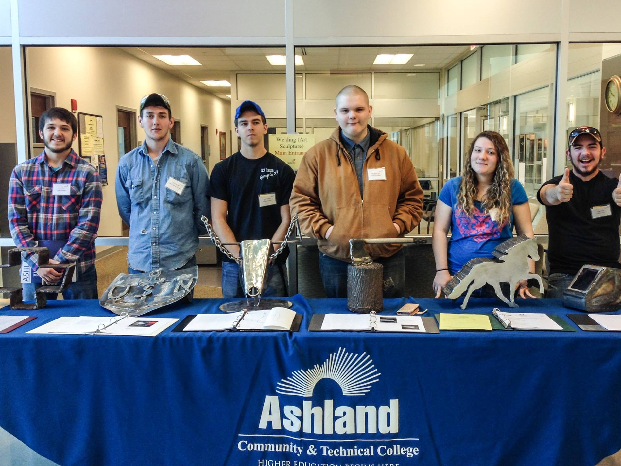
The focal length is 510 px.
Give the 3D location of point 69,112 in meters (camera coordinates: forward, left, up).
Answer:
(2.63, 1.23, 0.61)

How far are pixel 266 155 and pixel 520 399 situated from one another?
170 centimetres

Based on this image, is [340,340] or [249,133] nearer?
[340,340]

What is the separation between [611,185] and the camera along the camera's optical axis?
2449 millimetres

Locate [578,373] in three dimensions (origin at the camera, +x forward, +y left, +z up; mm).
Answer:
(1781, -938, -494)

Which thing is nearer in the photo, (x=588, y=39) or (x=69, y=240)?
(x=69, y=240)

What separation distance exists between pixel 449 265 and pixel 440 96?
2.02m

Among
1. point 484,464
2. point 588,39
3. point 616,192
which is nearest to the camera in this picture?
point 484,464

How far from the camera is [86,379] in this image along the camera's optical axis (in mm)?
1866

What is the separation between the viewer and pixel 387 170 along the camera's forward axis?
2488mm

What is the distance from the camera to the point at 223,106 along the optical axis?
12.4 feet

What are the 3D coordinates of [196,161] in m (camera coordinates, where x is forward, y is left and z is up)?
(2.72, 0.61, 0.38)

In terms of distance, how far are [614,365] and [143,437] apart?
66.8 inches

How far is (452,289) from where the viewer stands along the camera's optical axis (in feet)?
6.94

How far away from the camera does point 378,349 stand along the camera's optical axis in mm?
1807

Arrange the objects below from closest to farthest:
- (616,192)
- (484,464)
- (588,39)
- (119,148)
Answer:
(484,464) → (616,192) → (588,39) → (119,148)

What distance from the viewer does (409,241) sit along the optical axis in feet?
7.04

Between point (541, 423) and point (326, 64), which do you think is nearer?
point (541, 423)

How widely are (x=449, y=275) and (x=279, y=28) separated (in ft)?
6.23

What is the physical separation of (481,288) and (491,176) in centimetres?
52

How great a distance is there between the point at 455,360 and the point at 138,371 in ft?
3.70

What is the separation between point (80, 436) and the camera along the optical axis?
6.17 ft

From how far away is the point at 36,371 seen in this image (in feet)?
6.14
